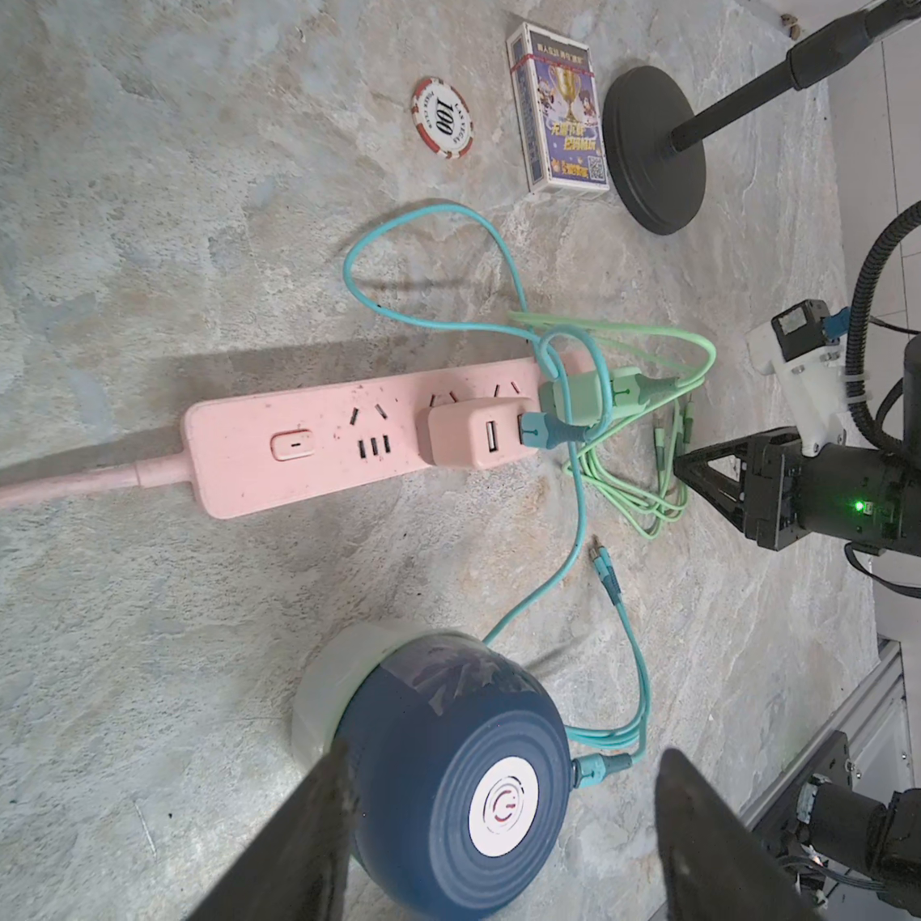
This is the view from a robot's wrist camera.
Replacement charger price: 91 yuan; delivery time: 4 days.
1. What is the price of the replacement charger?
91 yuan
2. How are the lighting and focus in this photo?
The lighting is fairly even and most objects are clear, but the gripper fingers in the foreground are blurry.
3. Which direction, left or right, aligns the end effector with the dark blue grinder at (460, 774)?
Left.
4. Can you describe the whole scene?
A mottled grey surface holds a pink power strip with a pink and a green charger plugged in, and teal and green cables attached to them. Near the gripper's fingers is a rounded appliance with a dark blue top and a round white power button, while a poker chip, a card box and a black stand base sit on the far side. Black robot arm parts are visible along the right.
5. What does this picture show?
A pink power strip with chargers and cables lies on a grey stone-look surface, along with a dark blue rounded appliance, a poker chip, a box of cards and parts of robot arms.
